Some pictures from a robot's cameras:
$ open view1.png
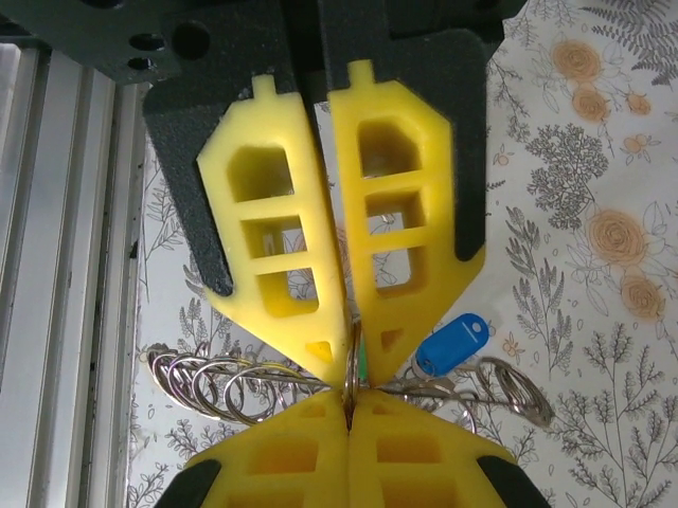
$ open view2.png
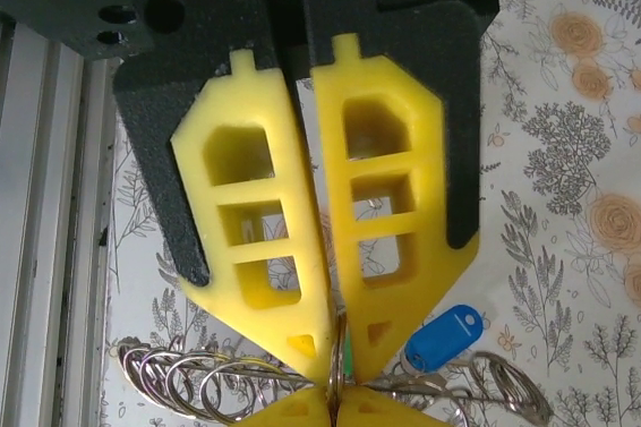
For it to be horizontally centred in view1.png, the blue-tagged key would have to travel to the left.
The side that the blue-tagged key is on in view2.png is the right.
